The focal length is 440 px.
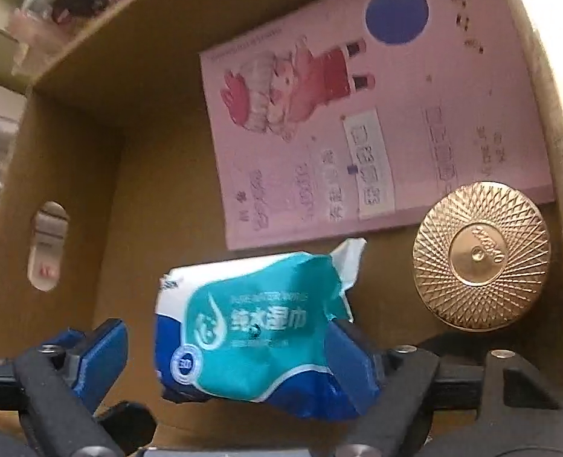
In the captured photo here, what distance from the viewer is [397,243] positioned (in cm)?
21.7

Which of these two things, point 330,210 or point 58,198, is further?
point 58,198

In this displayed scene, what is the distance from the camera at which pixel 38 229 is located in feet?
1.052

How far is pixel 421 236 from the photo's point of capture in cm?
17.1

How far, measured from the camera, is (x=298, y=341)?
184mm

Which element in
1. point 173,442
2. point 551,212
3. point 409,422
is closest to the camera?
point 409,422

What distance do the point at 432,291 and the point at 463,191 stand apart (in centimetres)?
3.9

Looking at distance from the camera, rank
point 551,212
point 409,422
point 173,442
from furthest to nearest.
point 173,442 → point 551,212 → point 409,422

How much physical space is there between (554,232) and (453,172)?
5.5 cm

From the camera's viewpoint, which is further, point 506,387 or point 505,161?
point 505,161

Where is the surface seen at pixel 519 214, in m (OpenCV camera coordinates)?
(0.086, -0.004, 0.145)

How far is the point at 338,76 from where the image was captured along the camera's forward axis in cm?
22.3

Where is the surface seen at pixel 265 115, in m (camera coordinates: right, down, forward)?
(-0.009, -0.065, 0.254)

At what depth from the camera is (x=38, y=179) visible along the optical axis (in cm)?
31.6

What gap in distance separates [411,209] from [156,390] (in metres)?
0.212

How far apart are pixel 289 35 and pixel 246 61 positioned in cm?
3.4

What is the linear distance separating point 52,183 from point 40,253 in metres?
0.058

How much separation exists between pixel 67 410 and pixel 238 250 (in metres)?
0.212

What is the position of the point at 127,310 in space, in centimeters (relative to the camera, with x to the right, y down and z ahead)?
(-12.0, 6.5, 33.4)

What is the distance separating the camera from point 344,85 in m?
0.222

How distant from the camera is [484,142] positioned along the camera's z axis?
0.186 meters

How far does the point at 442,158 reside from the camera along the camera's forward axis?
0.654 feet

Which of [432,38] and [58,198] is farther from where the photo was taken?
[58,198]
